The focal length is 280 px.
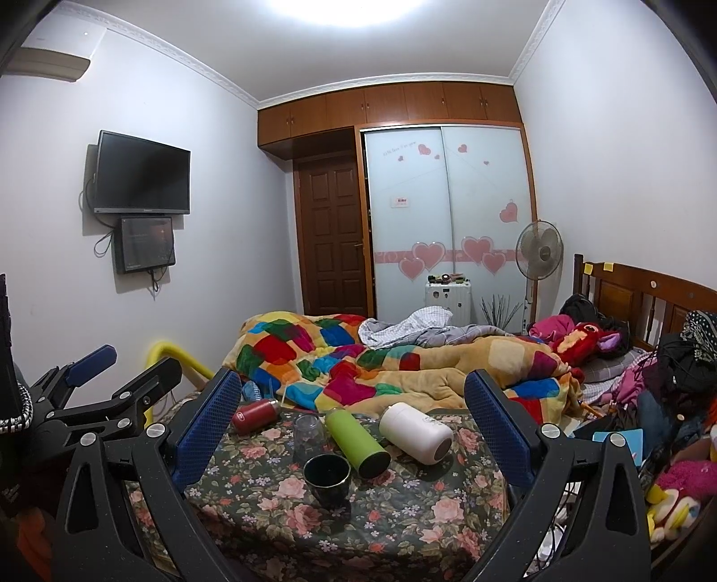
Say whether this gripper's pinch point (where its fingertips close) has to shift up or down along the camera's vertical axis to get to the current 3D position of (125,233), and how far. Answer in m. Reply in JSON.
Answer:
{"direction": "up", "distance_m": 0.357}

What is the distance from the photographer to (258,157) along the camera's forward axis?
97.12 inches

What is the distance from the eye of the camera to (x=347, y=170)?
291.7 centimetres

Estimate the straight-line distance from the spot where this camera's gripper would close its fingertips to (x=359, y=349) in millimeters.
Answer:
1052

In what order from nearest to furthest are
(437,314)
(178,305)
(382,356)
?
(382,356) < (437,314) < (178,305)

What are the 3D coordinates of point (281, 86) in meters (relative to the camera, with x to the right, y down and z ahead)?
(-0.652, -2.006, 2.034)

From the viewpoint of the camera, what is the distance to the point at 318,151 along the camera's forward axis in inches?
110.86

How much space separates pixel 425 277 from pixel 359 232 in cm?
102.6

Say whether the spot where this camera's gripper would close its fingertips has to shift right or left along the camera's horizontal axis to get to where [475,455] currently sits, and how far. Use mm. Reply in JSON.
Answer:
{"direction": "right", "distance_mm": 262}

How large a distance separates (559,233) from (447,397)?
1.618 meters

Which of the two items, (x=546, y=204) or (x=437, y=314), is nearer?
(x=437, y=314)

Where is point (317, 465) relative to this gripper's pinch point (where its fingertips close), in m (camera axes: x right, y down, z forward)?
(-0.054, 0.234, 0.254)

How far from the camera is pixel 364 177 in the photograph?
2.276 m

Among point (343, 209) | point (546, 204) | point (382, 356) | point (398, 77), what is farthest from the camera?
point (343, 209)

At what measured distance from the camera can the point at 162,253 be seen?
51.86 inches

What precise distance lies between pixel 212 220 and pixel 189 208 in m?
0.355

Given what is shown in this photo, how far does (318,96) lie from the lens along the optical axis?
218.6 cm

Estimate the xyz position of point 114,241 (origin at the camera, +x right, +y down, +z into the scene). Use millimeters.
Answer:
(-1223, -282, 1029)

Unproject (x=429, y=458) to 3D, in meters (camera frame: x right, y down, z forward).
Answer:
(0.141, 0.284, 0.412)

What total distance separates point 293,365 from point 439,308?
31.15 inches

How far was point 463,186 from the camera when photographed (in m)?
2.111

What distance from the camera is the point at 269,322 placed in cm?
126.3

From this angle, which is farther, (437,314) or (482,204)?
(482,204)

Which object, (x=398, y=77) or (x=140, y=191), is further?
(x=398, y=77)

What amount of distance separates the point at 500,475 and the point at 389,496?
253mm

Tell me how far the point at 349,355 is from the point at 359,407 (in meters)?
0.361

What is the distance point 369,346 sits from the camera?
122.5 cm
